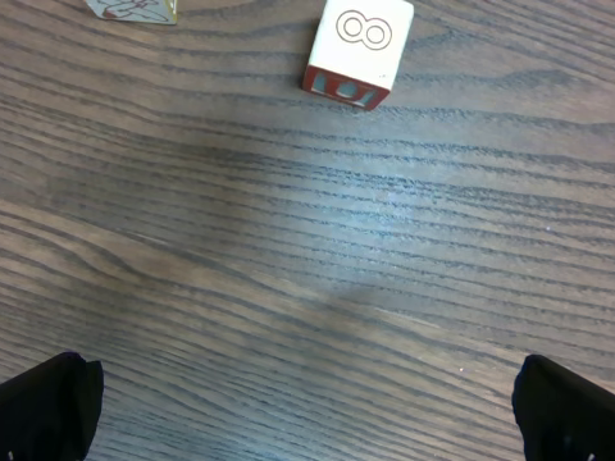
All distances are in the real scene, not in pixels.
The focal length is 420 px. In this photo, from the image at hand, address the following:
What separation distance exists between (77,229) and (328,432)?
133mm

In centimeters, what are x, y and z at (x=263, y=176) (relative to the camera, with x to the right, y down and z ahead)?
(-1.8, -2.2, 17.0)

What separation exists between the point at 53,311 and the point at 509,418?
0.198m

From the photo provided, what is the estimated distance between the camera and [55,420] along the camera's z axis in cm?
7.9

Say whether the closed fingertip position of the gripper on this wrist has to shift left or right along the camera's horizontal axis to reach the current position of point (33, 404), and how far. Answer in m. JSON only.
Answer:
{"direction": "left", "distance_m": 0.044}

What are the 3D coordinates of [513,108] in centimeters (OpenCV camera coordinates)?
(8.6, -5.2, 17.8)

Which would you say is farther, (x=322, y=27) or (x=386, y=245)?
(x=386, y=245)

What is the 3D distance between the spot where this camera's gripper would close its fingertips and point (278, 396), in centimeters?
8.6

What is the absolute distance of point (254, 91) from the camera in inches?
6.62

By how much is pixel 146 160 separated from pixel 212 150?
2.7 cm

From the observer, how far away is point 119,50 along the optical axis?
0.535 feet

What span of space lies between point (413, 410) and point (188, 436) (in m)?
0.095

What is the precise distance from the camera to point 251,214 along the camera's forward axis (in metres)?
0.170

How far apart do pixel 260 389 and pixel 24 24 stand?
0.574ft

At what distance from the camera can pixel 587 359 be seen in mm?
184

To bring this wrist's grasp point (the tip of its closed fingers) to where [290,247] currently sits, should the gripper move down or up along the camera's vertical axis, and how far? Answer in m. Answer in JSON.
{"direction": "up", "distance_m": 0.027}

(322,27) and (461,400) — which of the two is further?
(461,400)

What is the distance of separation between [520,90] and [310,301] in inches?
4.94

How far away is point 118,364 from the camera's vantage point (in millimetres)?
167

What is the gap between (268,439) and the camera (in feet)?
0.569

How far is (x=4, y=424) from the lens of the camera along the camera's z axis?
0.213ft

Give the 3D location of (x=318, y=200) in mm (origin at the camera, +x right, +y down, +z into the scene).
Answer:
(4, -12, 172)

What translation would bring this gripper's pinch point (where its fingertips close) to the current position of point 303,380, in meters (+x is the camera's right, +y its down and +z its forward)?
(0.002, 0.029, 0.079)

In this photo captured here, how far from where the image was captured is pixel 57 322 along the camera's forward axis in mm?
164
